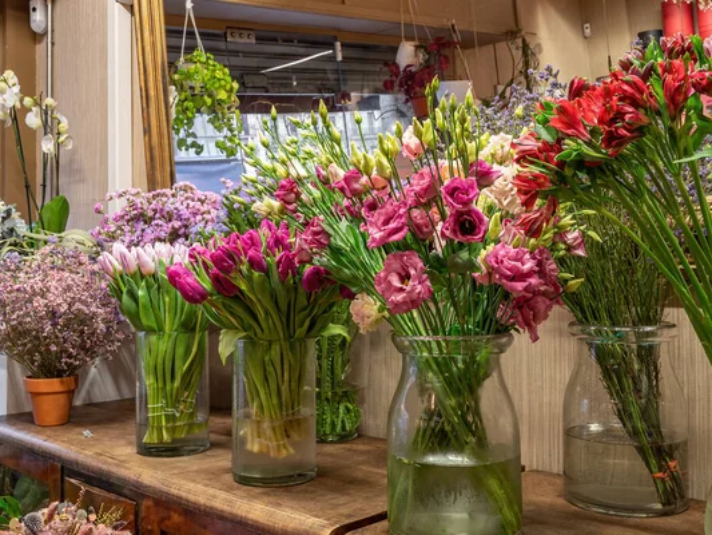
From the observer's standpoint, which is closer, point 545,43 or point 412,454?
point 412,454

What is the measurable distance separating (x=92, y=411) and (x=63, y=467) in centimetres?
33

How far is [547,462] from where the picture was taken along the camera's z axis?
1.14m

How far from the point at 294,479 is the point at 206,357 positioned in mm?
309

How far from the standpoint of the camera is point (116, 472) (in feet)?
3.83

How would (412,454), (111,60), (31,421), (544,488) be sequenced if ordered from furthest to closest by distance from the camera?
(111,60) → (31,421) → (544,488) → (412,454)

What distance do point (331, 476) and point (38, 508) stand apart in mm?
562

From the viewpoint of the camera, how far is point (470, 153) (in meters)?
0.83

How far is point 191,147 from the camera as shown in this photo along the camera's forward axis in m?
1.83

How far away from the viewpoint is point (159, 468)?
116 cm

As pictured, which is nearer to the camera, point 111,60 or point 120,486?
point 120,486

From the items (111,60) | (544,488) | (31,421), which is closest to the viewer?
(544,488)

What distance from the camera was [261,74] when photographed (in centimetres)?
175

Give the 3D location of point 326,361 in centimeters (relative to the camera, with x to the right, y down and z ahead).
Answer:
(-5, 15, 131)

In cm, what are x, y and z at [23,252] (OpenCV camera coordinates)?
(-72, -3, 177)

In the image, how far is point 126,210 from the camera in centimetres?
157

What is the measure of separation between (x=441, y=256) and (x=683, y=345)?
37cm

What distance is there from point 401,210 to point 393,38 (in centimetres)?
81

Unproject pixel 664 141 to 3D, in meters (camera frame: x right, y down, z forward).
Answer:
(0.27, -0.11, 0.71)

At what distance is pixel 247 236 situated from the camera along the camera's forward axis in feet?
3.45

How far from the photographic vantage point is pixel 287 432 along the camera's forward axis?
1093 mm

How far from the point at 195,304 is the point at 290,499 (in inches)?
12.9

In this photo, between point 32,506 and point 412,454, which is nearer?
point 412,454
